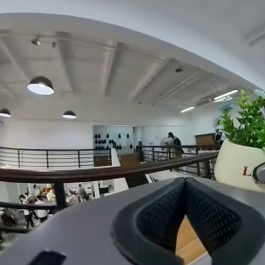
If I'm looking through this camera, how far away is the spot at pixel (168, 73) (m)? 4.21
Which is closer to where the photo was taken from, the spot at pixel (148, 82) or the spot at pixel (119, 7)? spot at pixel (119, 7)
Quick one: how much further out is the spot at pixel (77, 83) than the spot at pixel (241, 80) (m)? 3.83
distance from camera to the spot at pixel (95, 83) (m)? 5.44
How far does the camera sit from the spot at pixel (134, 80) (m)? 5.24
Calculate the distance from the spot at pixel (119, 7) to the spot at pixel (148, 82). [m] 4.06
